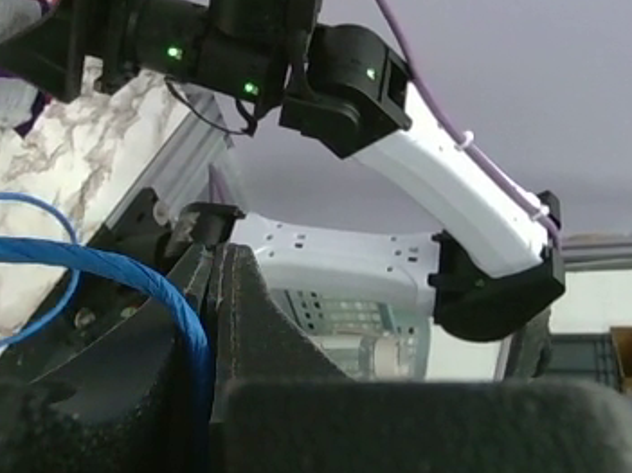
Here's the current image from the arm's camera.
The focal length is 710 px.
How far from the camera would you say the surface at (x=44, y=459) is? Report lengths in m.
0.037 m.
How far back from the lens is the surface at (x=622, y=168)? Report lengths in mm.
867 mm.
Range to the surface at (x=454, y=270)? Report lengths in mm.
609 mm.
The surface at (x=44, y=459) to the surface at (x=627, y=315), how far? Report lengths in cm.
314.4 cm.
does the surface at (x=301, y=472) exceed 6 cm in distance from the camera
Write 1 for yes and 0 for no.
0
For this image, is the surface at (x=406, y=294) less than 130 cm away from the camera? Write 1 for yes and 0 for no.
1
